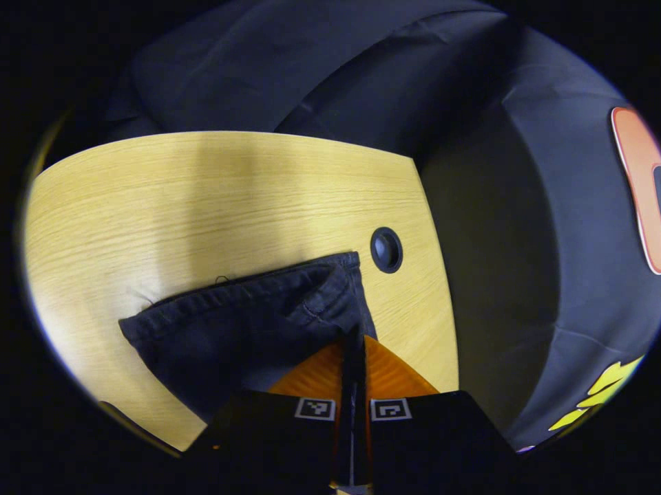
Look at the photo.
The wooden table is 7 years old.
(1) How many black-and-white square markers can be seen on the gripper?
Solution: There are two square markers on the gripper.
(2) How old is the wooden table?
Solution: The wooden table is 7 years old.
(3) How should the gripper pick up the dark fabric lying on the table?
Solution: Pinch a fold or edge of the fabric firmly and lift it slowly so it doesn't slip.
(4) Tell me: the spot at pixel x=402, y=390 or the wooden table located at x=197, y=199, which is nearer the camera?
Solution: It looks like the spot at pixel x=402, y=390 is nearer.
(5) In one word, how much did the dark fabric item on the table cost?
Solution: Unknown
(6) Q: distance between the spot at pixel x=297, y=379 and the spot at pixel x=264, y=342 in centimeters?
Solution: It's about 5 centimetres.
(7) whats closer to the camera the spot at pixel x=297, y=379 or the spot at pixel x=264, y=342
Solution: the spot at pixel x=297, y=379
